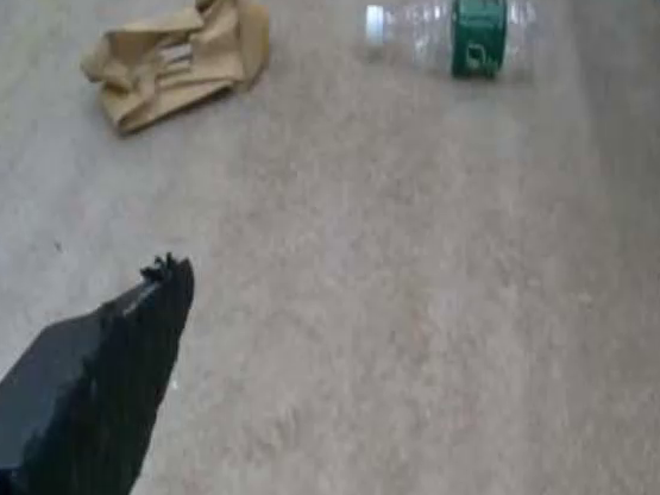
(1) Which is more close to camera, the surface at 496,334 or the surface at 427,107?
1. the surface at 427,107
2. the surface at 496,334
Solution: 2
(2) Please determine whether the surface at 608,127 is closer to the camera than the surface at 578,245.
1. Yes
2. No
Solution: 2
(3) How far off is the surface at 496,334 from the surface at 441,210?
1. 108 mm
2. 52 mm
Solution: 1
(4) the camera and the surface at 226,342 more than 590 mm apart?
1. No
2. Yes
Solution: 1
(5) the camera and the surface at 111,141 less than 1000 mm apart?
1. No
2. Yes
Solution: 2
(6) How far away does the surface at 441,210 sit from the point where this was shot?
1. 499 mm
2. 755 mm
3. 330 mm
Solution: 1
